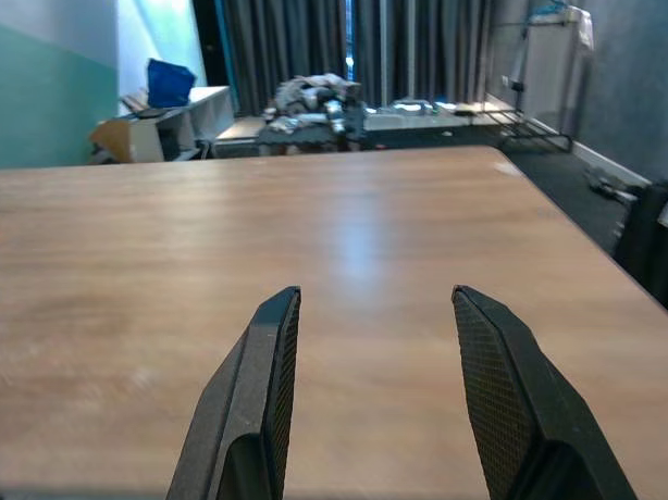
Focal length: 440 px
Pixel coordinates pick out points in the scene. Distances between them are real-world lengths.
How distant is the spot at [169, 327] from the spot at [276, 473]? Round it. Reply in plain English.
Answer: distance from the spot at [276, 473] to the spot at [169, 327] is roughly 0.27 m
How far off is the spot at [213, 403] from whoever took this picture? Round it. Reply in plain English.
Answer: From the lens, the spot at [213, 403] is about 0.07 m away.
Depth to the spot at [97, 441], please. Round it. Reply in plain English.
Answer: The camera sees the spot at [97, 441] at a depth of 0.23 m.
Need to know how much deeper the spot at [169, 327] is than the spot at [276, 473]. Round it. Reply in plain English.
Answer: The spot at [169, 327] sits deeper in the scene than the spot at [276, 473], by 0.25 m.
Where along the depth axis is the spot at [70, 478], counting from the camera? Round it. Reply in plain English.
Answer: The distance from the camera to the spot at [70, 478] is 0.21 m.
